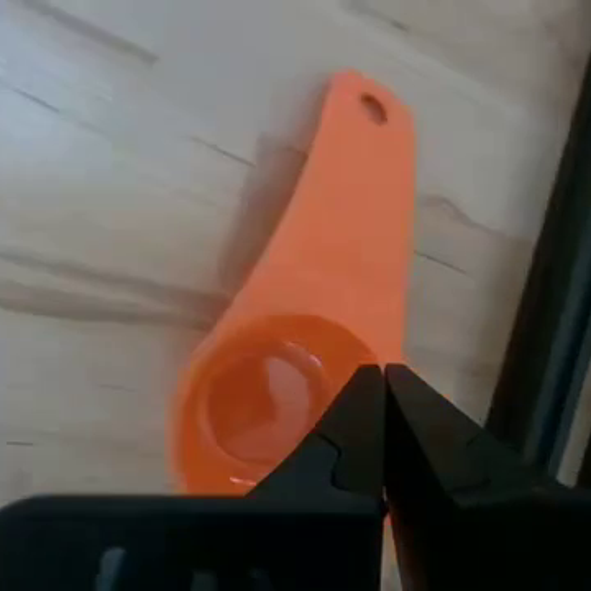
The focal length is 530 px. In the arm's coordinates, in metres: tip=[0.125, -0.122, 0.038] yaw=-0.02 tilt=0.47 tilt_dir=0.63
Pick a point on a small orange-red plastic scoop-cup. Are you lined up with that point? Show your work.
Small orange-red plastic scoop-cup: at (309, 325)
Going straight down, the gripper lands at: (319, 357)
Offset right in the picture ≈ -0.004 m
Offset up in the picture ≈ 0.009 m
Picture right, in the arm's axes = (cos(yaw), sin(yaw)) = (cos(-0.02), sin(-0.02)) = (1.000, -0.020)
Picture up, in the arm's axes = (-sin(yaw), cos(yaw)) = (0.020, 1.000)
Move = offset right * picture right + offset up * picture up = -0.004 * (1.000, -0.020) + 0.009 * (0.020, 1.000) = (-0.004, 0.009) m
Target = tip + move = (0.125, -0.122) + (-0.004, 0.009) = (0.121, -0.113) m
Distance to move = sqrt((-0.004)^2 + 0.009^2) = 0.010 m
Lined up (within 0.02 m)? 0.010 < 0.02, so yes
